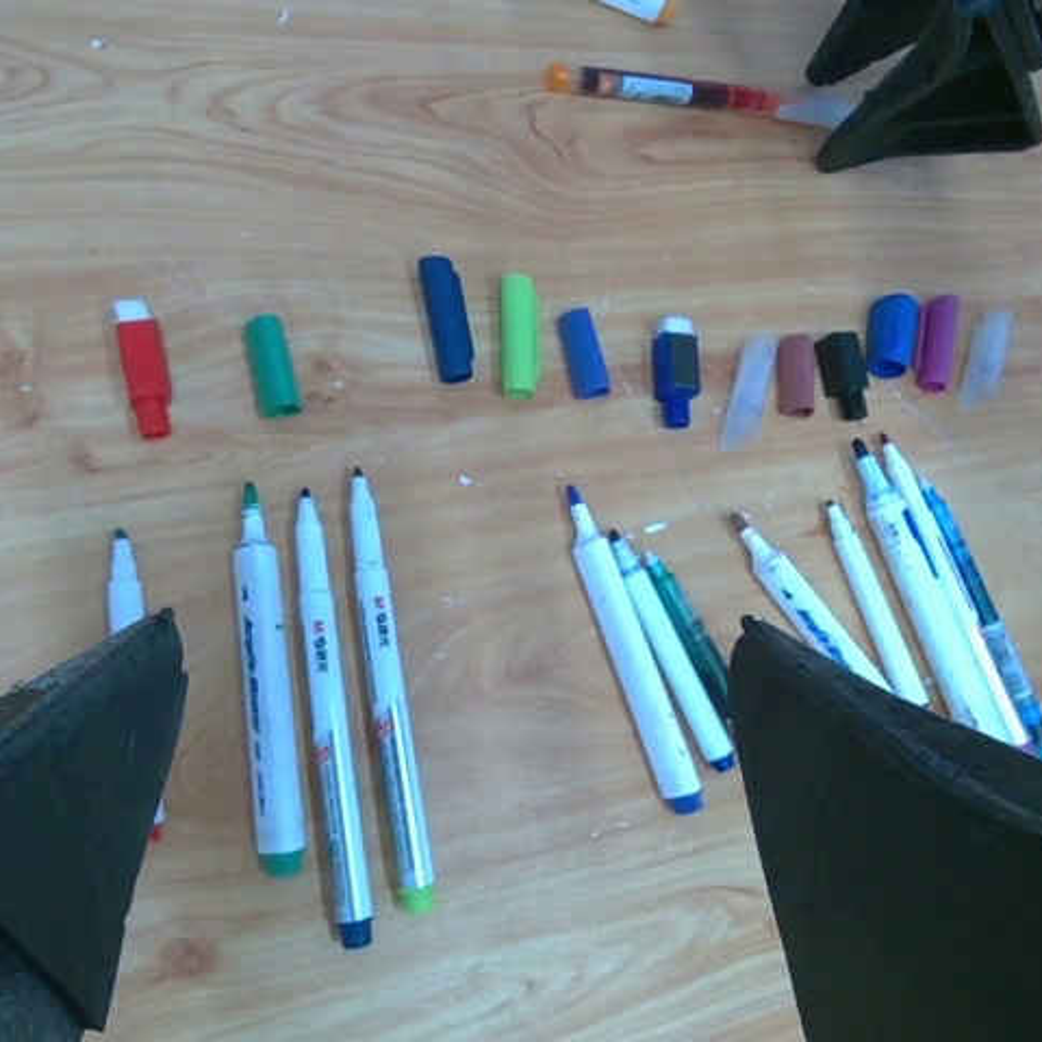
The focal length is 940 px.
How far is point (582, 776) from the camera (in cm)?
29.9
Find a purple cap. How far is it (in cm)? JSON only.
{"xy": [945, 309], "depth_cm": 38.1}
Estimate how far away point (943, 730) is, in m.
0.100
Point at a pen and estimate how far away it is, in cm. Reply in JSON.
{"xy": [363, 511], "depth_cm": 28.7}
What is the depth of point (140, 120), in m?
0.299
